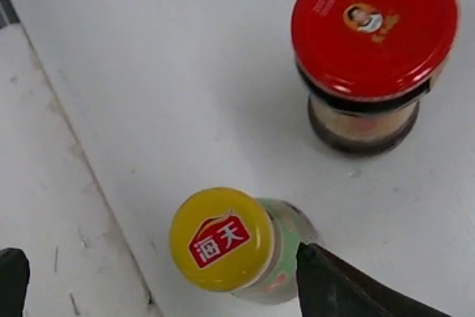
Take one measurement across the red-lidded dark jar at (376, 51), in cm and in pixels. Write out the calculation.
Physical span ≈ 6.5 cm
Opposite edges: (293, 10), (435, 81)
Span in the image = √((435 − 293)² + (81 − 10)²) = 159 px
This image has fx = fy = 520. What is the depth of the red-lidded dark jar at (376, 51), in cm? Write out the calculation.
Depth = focal length × physical span / span in the image = 520 × 6.5 / 159 = 21.3 cm
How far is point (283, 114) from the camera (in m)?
0.351
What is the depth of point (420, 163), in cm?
32.0
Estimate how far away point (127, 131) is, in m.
0.385
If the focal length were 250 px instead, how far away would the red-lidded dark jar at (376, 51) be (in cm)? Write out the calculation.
Depth = focal length × physical span / span in the image = 250 × 6.5 / 159 = 10.2 cm
